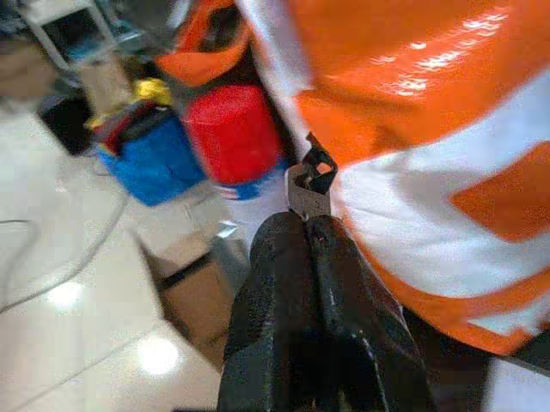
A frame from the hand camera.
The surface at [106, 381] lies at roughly 94 cm from the camera.
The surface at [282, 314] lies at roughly 6 cm from the camera.
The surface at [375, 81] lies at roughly 14 cm from the camera.
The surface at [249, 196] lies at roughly 27 cm from the camera.
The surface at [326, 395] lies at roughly 6 cm from the camera.
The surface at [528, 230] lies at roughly 18 cm from the camera.
